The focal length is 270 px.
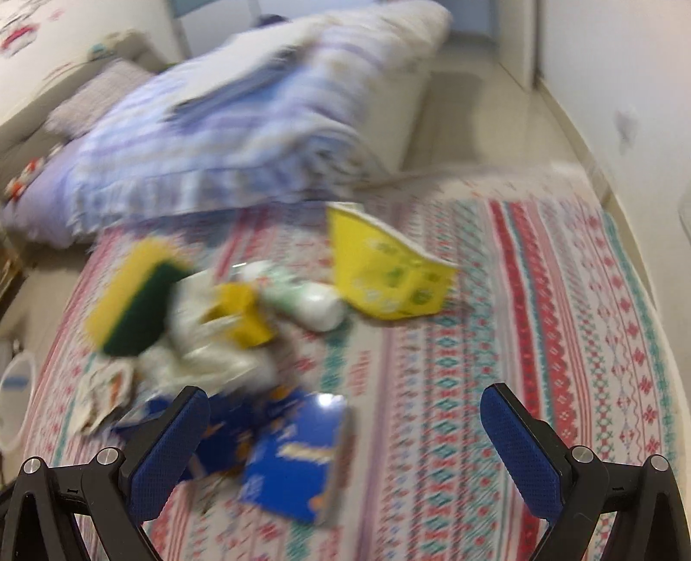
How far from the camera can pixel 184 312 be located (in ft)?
0.55

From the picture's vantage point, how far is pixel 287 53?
0.23 m

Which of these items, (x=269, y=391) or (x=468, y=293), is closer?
(x=269, y=391)

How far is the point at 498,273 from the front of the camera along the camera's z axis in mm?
281

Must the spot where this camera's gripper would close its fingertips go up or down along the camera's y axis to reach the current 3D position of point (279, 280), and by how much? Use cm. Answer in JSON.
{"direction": "up", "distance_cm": 4.2}

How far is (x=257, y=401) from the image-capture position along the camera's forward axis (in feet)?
0.65

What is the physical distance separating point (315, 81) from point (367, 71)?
5.8cm

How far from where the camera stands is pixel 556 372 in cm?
20.2

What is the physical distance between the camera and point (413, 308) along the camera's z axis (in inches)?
9.40

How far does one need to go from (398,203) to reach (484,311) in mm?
184

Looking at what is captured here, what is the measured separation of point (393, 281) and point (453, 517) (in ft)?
0.63

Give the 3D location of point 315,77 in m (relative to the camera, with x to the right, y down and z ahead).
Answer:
(-0.029, -0.205, 0.234)

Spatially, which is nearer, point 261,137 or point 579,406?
point 579,406

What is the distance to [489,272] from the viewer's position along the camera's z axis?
0.28 m

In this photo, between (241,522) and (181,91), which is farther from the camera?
(181,91)

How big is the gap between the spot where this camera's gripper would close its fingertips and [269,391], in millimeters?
107

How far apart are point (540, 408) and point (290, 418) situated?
0.20 m

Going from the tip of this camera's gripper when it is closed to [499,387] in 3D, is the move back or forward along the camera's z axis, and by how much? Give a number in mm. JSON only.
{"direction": "back", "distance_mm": 37}

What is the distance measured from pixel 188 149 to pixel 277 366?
27.9cm

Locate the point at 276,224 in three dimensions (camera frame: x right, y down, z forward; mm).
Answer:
(-85, -77, 351)

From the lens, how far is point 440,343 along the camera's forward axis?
9.75 inches

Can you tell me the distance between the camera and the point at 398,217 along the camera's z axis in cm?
35.9

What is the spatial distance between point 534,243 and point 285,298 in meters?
0.29

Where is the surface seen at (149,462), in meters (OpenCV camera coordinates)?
(-0.053, 0.048, 0.055)

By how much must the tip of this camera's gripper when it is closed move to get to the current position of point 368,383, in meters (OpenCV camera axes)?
(0.018, 0.046, 0.108)
